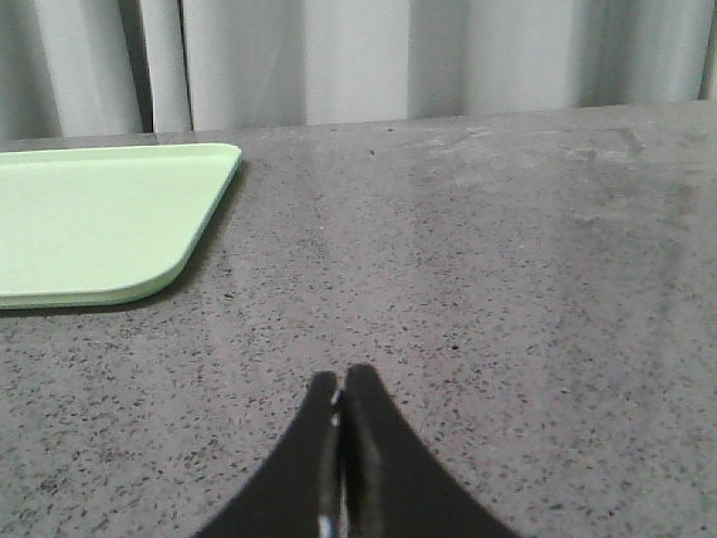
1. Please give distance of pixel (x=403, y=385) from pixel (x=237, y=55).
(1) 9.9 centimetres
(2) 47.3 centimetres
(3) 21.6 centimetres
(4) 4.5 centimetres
2
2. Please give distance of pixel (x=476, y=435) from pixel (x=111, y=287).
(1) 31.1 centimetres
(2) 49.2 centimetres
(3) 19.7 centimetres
3
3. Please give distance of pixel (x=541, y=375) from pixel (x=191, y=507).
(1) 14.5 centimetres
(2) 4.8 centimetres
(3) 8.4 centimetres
1
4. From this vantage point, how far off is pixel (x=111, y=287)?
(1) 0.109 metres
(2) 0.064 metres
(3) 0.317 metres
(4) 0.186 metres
3
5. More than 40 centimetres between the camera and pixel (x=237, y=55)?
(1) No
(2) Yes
2
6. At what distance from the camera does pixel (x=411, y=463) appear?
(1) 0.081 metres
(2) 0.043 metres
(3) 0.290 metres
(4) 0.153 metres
1
